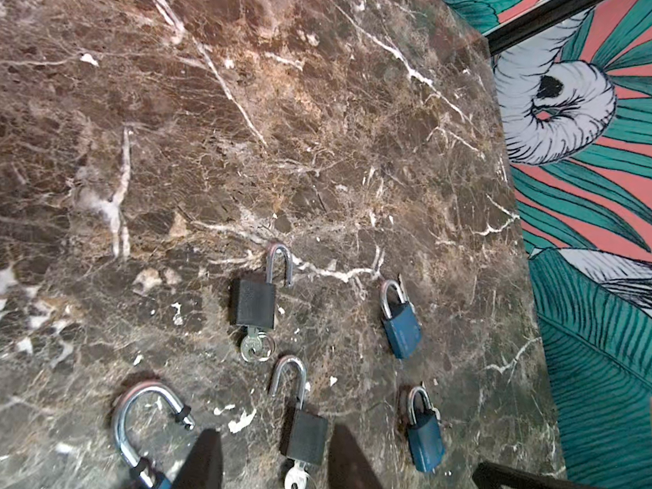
(1) Answer farther or closer: relative to the camera, which way must the blue padlock located at (400,321) move to reach the shackle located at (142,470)?
Solution: Closer.
(2) Is the shackle to be moved right or left in the image to line up with the gripper, which stays still?
Solution: Right.
(3) Toward the shackle in the image: is the black padlock located at (253,292) moved up or down?
Solution: Down.
(4) Would translating the gripper in the image's +x direction increase its horizontal distance from the blue padlock located at (400,321)? Yes or no?
Solution: No.
(5) From the blue padlock located at (400,321), in which camera directions and by how much does the black padlock located at (253,292) lie? Left/right, up/down, forward/back please. Use centimetres.
Solution: 12.7 cm to the left, then 3.8 cm up, then 9.2 cm back.
